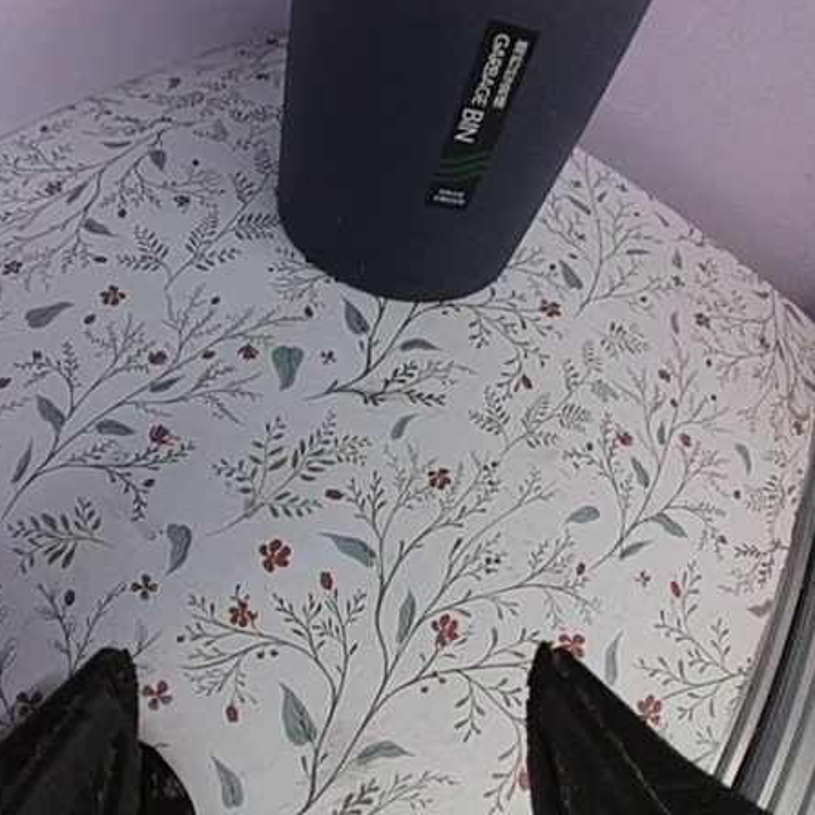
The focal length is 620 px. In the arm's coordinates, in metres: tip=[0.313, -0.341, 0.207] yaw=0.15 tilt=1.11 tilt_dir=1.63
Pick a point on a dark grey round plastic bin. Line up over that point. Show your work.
Dark grey round plastic bin: pixel (453, 62)
Where the gripper would land: (256, 742)
Offset right in the picture ≈ 0.061 m
Offset up in the picture ≈ 0.267 m
Picture right, in the arm's axes = (cos(yaw), sin(yaw)) = (cos(0.15), sin(0.15)) = (0.989, 0.149)
Picture up, in the arm's axes = (-sin(yaw), cos(yaw)) = (-0.149, 0.989)
Move = offset right · picture right + offset up · picture up = 0.061 · (0.989, 0.149) + 0.267 · (-0.149, 0.989) = (0.021, 0.273) m
Target = tip + move = (0.313, -0.341) + (0.021, 0.273) = (0.334, -0.068) m
Length of the move = √(0.021² + 0.273²) = 0.274 m
Lined up before moving (within 0.02 m)? 0.274 ≥ 0.02, so no
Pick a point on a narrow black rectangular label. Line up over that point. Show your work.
Narrow black rectangular label: pixel (505, 50)
Where the gripper would land: (256, 742)
Offset right in the picture ≈ 0.083 m
Offset up in the picture ≈ 0.263 m
Picture right, in the arm's axes = (cos(yaw), sin(yaw)) = (cos(0.15), sin(0.15)) = (0.989, 0.149)
Picture up, in the arm's axes = (-sin(yaw), cos(yaw)) = (-0.149, 0.989)
Move = offset right · picture right + offset up · picture up = 0.083 · (0.989, 0.149) + 0.263 · (-0.149, 0.989) = (0.043, 0.272) m
Target = tip + move = (0.313, -0.341) + (0.043, 0.272) = (0.356, -0.069) m
Length of the move = √(0.043² + 0.272²) = 0.275 m
Lined up before moving (within 0.02 m)? 0.275 ≥ 0.02, so no
